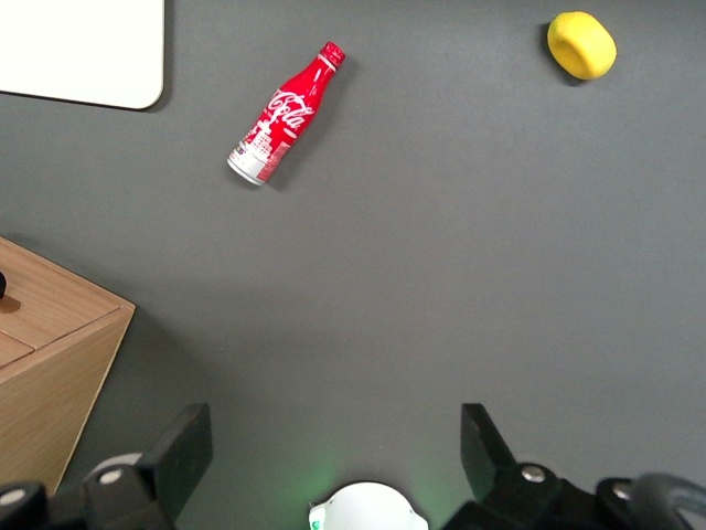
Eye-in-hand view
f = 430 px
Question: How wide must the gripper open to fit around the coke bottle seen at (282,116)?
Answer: around 5.1 centimeters

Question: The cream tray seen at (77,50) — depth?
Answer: around 52.4 centimeters

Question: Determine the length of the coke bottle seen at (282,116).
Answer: around 18.7 centimeters

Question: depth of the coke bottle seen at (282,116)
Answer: around 49.0 centimeters

